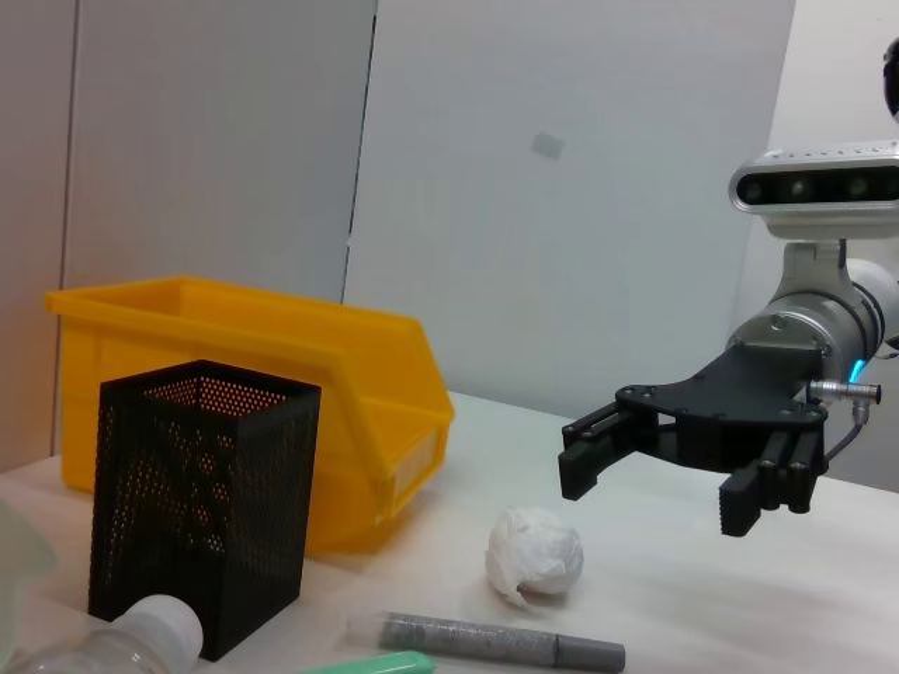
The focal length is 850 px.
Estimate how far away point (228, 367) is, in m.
0.43
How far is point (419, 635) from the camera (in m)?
0.40
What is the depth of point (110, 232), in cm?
58.7
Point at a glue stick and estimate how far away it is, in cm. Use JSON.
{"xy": [485, 639], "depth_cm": 39.8}
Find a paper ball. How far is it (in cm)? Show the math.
Position in the image: (533, 556)
Edges: (485, 558), (583, 558)
Span in the image = 583 - 485 = 98 px
Physical span ≈ 5.3 cm
Depth = focal length · physical span / span in the image = 850 · 5.3 / 98 = 46.0 cm
